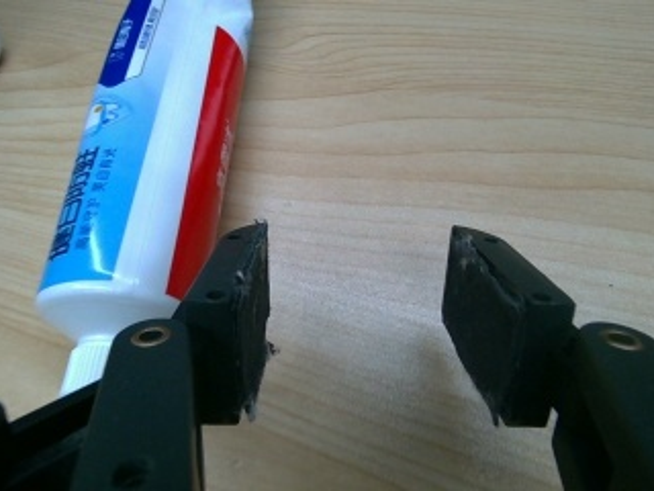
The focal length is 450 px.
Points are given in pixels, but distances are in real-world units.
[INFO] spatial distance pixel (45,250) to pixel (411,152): 0.127 m.
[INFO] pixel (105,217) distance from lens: 0.103 m.
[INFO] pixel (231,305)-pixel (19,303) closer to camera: Pixel (231,305).
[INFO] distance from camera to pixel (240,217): 0.146 m.
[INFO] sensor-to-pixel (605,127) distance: 0.154 m.
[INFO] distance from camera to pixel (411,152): 0.154 m.
